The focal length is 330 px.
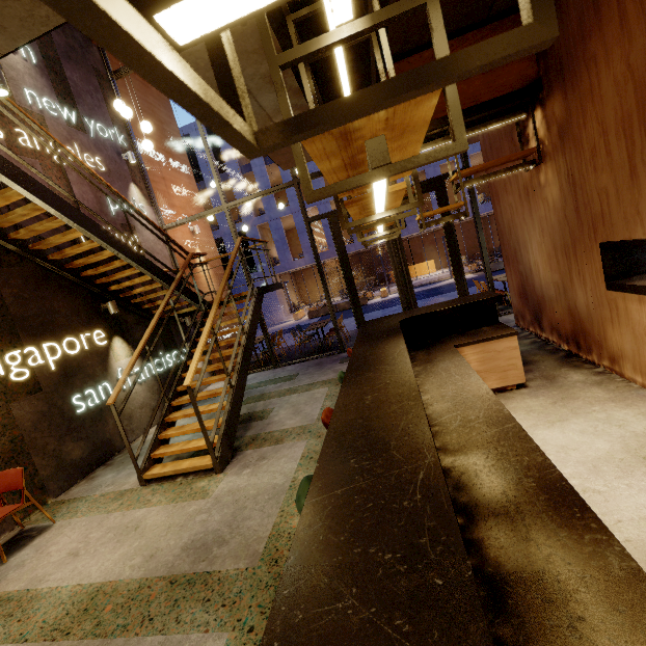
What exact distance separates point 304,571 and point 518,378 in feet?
13.6

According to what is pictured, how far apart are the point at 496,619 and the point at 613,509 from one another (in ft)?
6.14

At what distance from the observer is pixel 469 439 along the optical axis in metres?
2.26

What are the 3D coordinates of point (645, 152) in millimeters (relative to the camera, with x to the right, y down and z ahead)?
(2821, -1492, 2898)

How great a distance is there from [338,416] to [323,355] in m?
6.91

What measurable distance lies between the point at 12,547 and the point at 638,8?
8.32 meters

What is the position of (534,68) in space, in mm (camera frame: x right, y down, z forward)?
(2635, -3174, 4145)

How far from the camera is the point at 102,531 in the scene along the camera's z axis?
388 cm

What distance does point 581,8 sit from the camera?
127 inches

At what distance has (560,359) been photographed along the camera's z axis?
4.91 meters

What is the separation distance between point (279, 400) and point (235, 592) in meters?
4.14

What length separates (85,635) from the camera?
101 inches

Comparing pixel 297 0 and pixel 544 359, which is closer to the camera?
pixel 297 0

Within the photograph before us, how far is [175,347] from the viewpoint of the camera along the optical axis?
8608 mm

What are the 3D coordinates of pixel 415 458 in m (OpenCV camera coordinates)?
(0.44, 0.64, 1.56)

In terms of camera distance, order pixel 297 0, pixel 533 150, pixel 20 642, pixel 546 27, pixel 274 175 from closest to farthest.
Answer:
pixel 546 27
pixel 297 0
pixel 20 642
pixel 533 150
pixel 274 175

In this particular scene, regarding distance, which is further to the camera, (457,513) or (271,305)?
(271,305)

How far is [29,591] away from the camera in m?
3.22

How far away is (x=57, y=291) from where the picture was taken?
595 cm

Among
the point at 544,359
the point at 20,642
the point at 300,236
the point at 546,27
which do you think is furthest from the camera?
the point at 300,236

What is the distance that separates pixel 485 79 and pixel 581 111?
1.29 metres

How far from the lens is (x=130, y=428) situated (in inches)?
264
